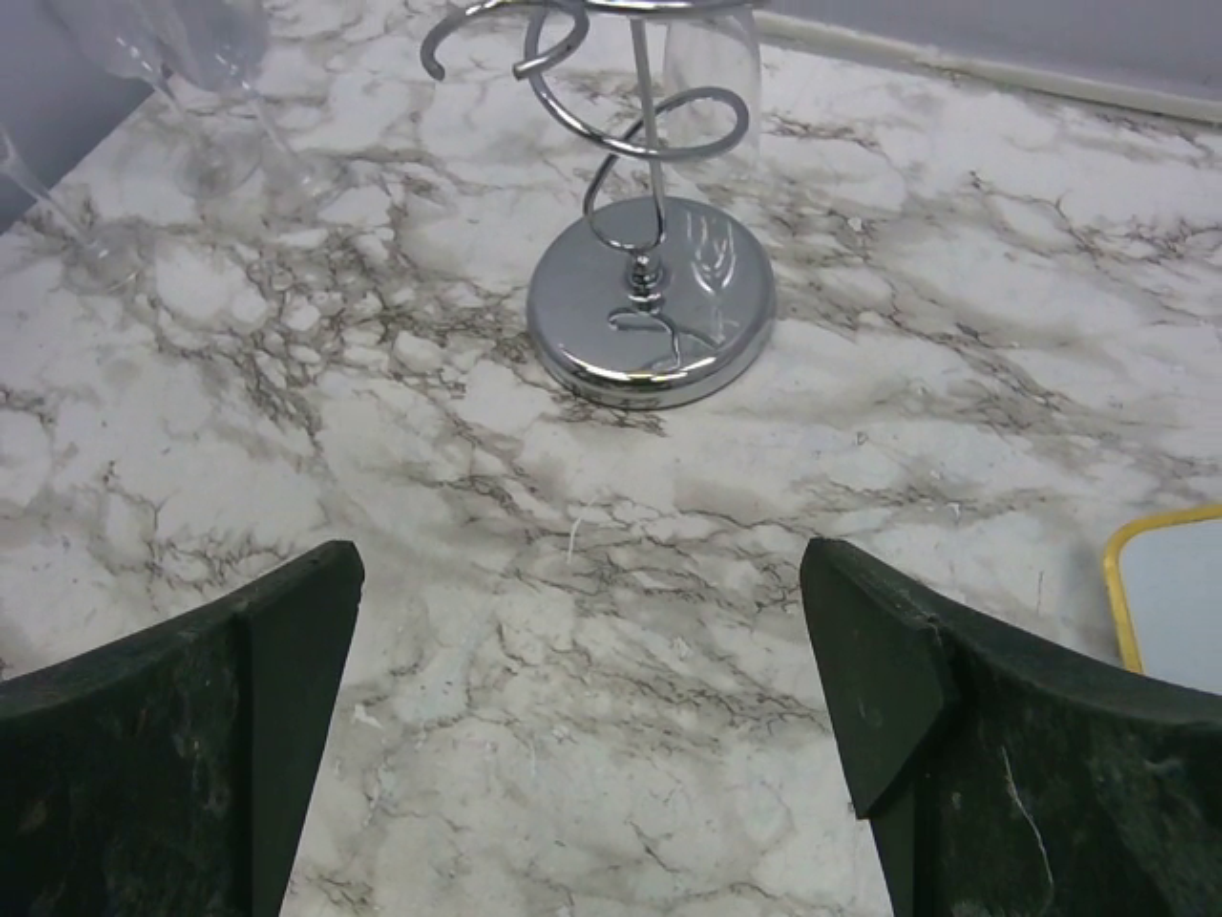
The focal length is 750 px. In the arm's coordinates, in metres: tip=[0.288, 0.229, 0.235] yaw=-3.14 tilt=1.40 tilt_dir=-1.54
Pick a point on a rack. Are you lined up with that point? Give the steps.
Rack: at (653, 306)
Going straight down, the gripper lands at: (667, 742)
Error right in the image ≈ 0.004 m
Error up in the image ≈ 0.229 m
Image right, in the arm's axes = (cos(yaw), sin(yaw)) = (cos(-3.14), sin(-3.14)) = (-1.000, -0.002)
Image up, in the arm's axes = (-sin(yaw), cos(yaw)) = (0.002, -1.000)
Move = error right * image right + error up * image up = 0.004 * (-1.000, -0.002) + 0.229 * (0.002, -1.000) = (-0.004, -0.229) m
Target = tip + move = (0.288, 0.229) + (-0.004, -0.229) = (0.284, 0.000) m
Length of the move = sqrt((-0.004)^2 + (-0.229)^2) = 0.229 m
Lined up (within 0.02 m)? 0.229 >= 0.02, so no
